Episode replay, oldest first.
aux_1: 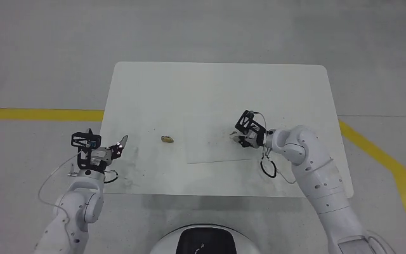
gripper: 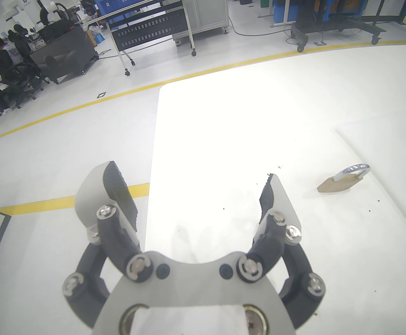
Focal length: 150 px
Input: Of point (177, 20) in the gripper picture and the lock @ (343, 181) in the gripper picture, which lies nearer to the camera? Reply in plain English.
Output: Depth-wise, of point (177, 20) in the gripper picture and the lock @ (343, 181) in the gripper picture, the nearer is the lock @ (343, 181) in the gripper picture.
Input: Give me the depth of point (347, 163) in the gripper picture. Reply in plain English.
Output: The distance from the camera to point (347, 163) in the gripper picture is 0.226 m.
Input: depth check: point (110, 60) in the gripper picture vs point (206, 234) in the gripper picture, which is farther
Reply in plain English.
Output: As for point (110, 60) in the gripper picture and point (206, 234) in the gripper picture, the farther away is point (110, 60) in the gripper picture.
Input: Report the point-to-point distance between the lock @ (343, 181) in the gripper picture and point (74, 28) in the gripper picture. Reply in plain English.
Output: The distance of the lock @ (343, 181) in the gripper picture from point (74, 28) in the gripper picture is about 5.235 m.
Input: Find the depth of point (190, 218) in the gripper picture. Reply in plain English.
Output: Along the camera's viewing axis, point (190, 218) in the gripper picture is 0.232 m out.
